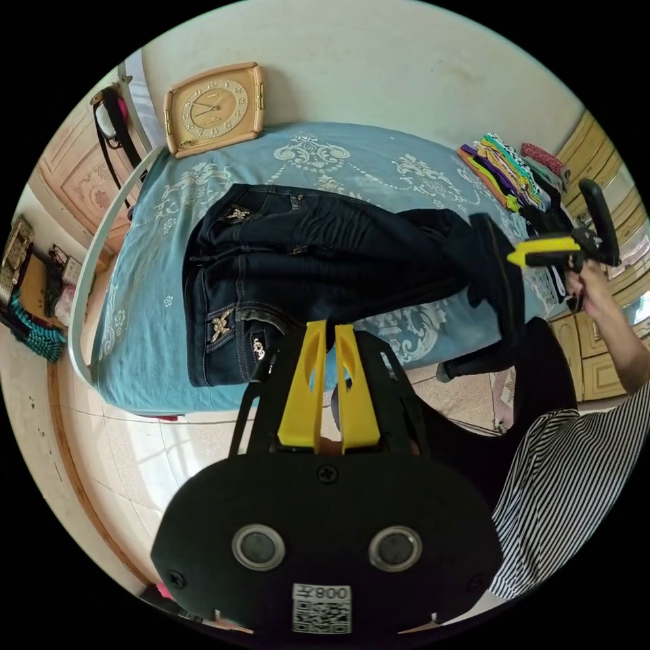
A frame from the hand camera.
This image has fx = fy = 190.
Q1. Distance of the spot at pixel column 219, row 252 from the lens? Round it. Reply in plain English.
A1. I'd say 37cm.

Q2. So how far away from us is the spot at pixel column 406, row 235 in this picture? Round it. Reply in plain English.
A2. About 38cm from the camera.

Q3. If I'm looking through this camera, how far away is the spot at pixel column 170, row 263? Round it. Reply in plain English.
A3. The camera is 39cm from the spot at pixel column 170, row 263.

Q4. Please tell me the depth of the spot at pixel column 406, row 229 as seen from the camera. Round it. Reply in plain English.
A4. Roughly 38cm.

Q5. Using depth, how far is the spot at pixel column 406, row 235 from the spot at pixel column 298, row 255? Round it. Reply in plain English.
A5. Estimated: 25cm.

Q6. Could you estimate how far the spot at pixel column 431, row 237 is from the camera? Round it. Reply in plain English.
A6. About 41cm from the camera.

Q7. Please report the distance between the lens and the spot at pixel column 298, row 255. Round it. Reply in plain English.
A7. About 38cm from the camera.

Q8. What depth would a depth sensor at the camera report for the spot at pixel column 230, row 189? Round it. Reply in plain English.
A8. Approximately 41cm.

